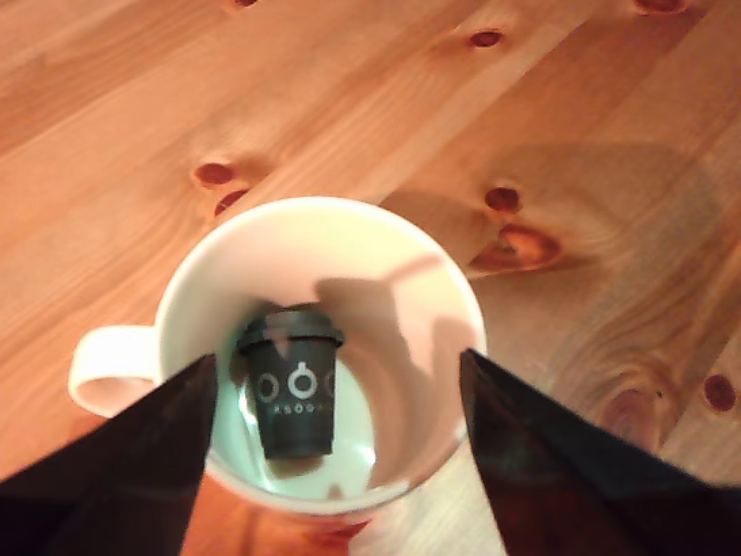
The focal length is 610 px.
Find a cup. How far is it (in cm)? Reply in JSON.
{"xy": [342, 256], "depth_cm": 18.1}
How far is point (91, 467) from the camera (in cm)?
8.3
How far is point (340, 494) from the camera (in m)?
0.201
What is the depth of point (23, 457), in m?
0.211
